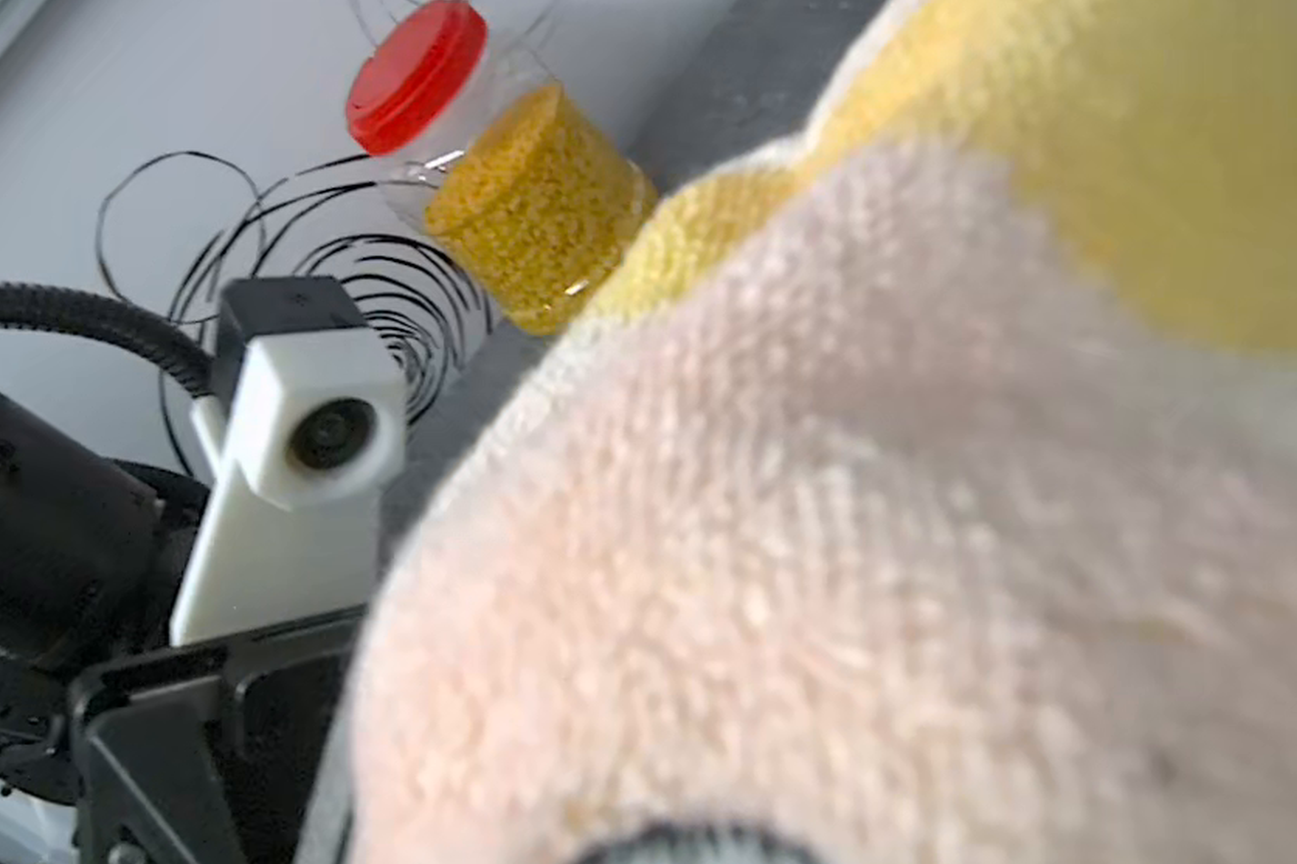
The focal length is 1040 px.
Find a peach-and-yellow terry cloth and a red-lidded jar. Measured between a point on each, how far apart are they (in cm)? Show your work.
Peach-and-yellow terry cloth: at (1142, 532), depth ≈ 5.7 cm
Red-lidded jar: at (511, 183), depth ≈ 65.2 cm
Gap across the image ≈ 10.8 cm
Depth gap = 65.2 - 5.7 = 59.5 cm
Straight-line distance = √(gap across the image² + depth gap²) = √(10.8² + 59.5²) = 60.5 cm
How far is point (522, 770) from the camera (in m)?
0.061
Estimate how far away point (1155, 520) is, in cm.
5.7
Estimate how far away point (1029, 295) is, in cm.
6.7
